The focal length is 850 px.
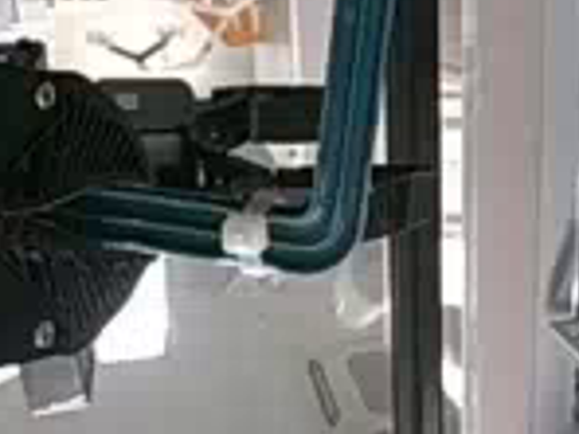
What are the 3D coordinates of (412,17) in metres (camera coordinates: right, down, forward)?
(0.089, -0.141, 0.595)

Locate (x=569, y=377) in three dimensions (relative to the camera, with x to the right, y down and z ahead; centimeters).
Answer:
(22.9, 13.2, 66.9)

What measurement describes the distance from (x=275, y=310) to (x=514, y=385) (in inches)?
8.44

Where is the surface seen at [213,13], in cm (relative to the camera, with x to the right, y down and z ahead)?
(-5.9, -16.7, 71.1)

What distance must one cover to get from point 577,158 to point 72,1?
1.392 ft

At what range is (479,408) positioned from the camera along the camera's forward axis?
0.667 m

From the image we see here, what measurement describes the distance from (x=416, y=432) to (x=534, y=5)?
1.164ft

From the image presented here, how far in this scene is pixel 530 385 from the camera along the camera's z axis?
66.8cm

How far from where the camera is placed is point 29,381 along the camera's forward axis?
42.6cm

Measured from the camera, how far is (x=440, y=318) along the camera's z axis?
26.64 inches

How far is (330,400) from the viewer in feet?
2.475

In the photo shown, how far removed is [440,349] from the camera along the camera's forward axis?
68.4 centimetres

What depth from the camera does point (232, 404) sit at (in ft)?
2.547

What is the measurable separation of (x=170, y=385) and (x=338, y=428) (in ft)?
0.513

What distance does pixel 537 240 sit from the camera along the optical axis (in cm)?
63.3

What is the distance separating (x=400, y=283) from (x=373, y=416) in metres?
0.147

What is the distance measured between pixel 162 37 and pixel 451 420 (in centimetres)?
40.2

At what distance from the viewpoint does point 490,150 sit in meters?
0.607
